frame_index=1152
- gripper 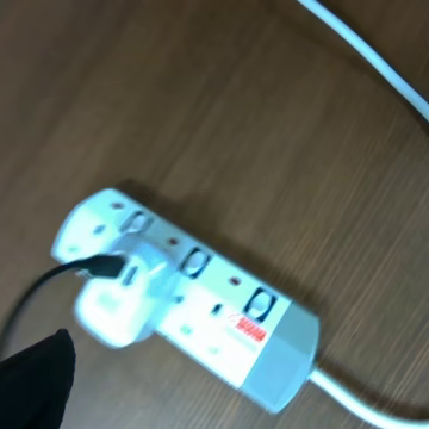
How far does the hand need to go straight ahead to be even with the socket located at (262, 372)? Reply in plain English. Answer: Around 4.4 inches to go.
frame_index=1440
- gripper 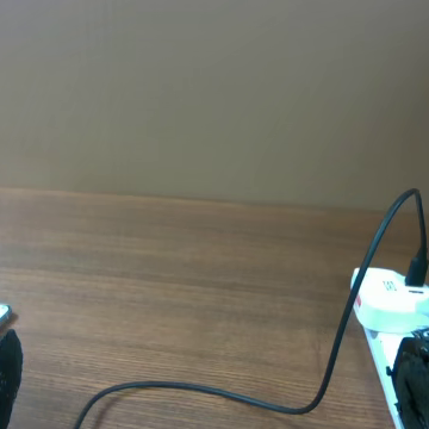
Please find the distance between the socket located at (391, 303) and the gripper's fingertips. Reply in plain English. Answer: The gap is 11.0 inches.
